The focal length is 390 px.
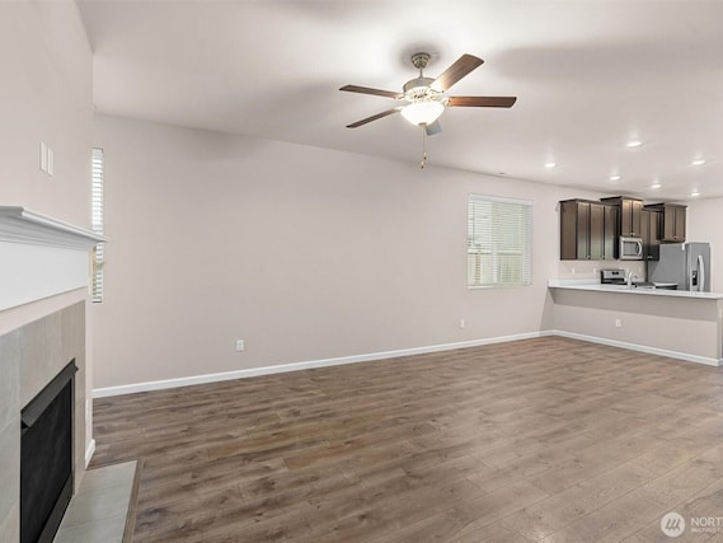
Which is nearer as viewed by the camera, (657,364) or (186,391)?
(186,391)

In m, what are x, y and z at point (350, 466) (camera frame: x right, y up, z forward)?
(-0.07, -1.23, 2.49)

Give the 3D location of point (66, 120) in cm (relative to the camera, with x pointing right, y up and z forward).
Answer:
(-149, 76, 202)

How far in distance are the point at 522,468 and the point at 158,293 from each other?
3587 millimetres

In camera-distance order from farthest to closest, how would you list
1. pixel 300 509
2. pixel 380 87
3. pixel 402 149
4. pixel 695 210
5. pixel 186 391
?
pixel 695 210
pixel 402 149
pixel 186 391
pixel 380 87
pixel 300 509

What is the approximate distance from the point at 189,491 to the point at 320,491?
29.2 inches

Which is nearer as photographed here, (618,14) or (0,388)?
(0,388)

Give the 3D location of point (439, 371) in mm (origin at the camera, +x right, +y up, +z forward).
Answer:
(917, -1182, 4591)

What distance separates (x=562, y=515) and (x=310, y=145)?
419 centimetres

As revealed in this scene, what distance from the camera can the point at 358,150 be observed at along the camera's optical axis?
4.89 meters

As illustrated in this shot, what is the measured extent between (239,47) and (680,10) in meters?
2.54

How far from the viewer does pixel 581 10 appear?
2.10 meters

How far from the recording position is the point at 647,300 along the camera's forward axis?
18.3 ft

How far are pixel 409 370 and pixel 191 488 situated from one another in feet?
9.33

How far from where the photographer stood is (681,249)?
680cm

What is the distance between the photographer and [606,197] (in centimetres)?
752

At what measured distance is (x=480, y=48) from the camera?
8.20ft

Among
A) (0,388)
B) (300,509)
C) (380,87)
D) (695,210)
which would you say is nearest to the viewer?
(0,388)

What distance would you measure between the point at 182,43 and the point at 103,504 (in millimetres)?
2658

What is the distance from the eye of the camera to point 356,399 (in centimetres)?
368

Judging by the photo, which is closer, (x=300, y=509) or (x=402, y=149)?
(x=300, y=509)

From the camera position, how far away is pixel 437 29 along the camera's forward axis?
90.3 inches

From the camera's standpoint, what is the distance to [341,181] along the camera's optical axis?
494 centimetres
